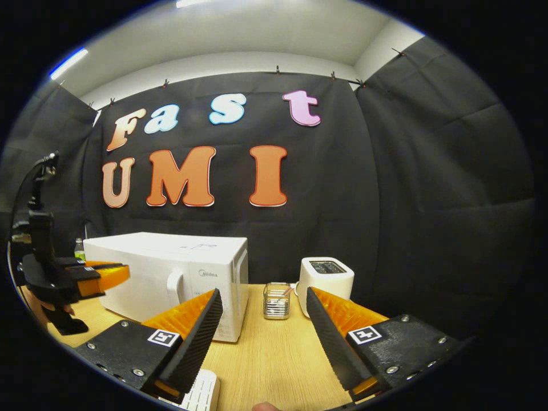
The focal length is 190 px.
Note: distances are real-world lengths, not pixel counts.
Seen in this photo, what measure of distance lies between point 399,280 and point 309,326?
1.775 feet

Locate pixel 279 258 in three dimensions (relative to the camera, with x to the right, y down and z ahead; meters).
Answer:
(0.026, 0.259, 0.761)

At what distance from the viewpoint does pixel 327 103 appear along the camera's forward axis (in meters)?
0.875

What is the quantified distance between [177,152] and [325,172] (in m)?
0.714

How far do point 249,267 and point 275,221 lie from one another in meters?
0.260

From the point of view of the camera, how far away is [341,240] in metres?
0.783

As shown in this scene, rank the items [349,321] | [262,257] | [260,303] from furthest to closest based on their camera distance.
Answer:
[262,257], [260,303], [349,321]

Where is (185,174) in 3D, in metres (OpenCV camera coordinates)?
(-0.406, -0.163, 0.759)

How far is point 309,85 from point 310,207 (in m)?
0.865

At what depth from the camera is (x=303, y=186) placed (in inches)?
31.48

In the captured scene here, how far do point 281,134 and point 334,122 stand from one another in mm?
324

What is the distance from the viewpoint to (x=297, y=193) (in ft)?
2.605

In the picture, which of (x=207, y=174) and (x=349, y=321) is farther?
(x=207, y=174)

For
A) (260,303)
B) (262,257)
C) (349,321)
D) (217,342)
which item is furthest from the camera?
(262,257)

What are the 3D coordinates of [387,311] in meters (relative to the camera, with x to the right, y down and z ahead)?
(0.571, 0.573, 0.610)

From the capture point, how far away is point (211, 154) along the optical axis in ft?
2.545

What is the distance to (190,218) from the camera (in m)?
0.752

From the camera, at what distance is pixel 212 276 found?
0.295 metres

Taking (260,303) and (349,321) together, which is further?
(260,303)

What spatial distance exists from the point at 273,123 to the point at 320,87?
49.3 cm

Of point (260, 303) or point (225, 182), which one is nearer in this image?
point (260, 303)

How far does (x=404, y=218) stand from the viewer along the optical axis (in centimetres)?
66.8

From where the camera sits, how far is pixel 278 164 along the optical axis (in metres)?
0.800
